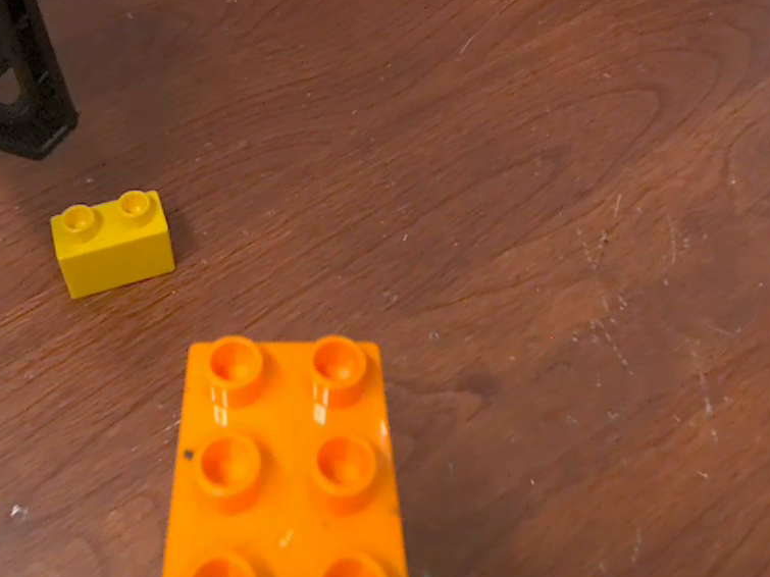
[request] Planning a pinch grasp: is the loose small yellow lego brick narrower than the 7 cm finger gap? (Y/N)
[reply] Y
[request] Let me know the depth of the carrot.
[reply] 8.9 cm
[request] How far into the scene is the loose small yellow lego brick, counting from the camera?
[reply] 18.6 cm
